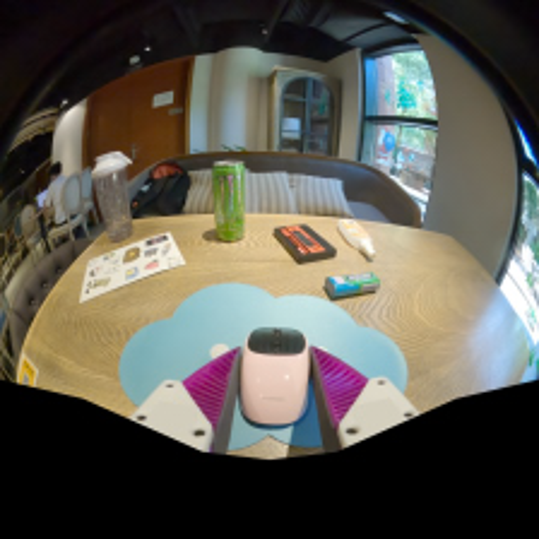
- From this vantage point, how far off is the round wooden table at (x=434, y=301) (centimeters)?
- 27.7 cm
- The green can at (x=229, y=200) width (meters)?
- 0.054 m
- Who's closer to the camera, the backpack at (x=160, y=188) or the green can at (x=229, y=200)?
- The green can
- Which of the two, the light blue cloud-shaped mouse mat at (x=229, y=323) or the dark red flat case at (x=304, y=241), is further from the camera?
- The dark red flat case
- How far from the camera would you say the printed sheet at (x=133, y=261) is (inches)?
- 13.5 in
